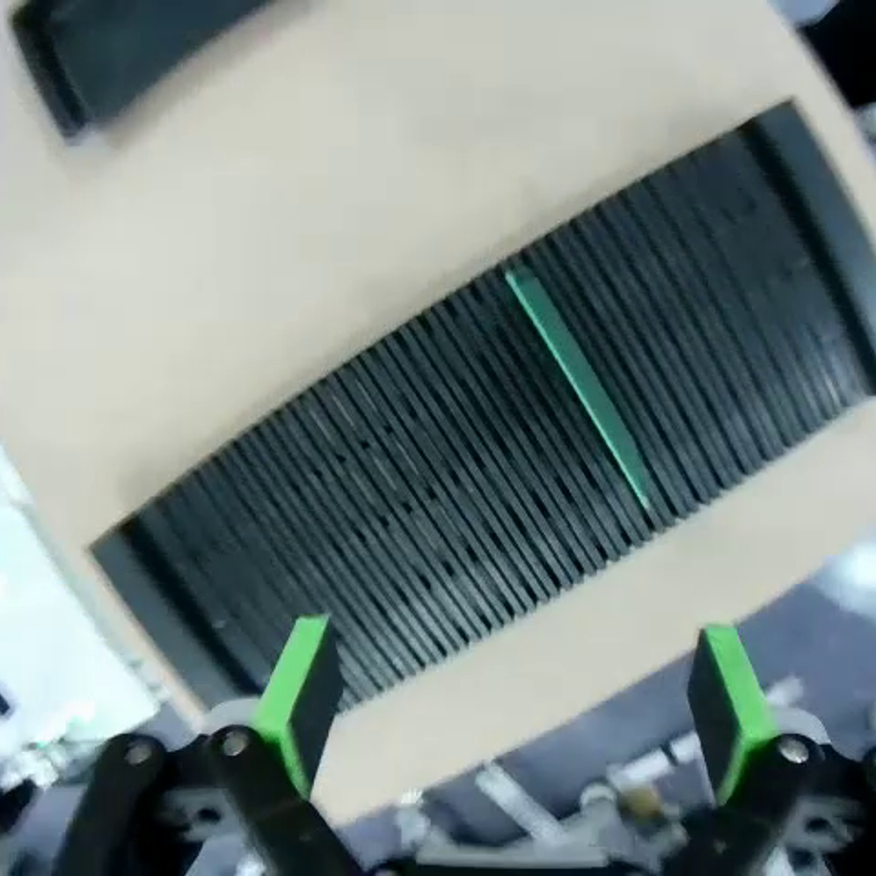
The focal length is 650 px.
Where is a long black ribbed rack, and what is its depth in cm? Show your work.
Pixel: (437, 488)
Opposite edges: (431, 309), (593, 574)
Size in the image = √((593 - 431)² + (574 - 309)²) = 311 px
Physical size ≈ 17.4 cm
Depth = focal length × physical size / size in the image = 650 × 17.4 / 311 = 36.4 cm
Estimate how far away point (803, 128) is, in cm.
29.9
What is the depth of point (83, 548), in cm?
37.7
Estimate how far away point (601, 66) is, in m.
0.332
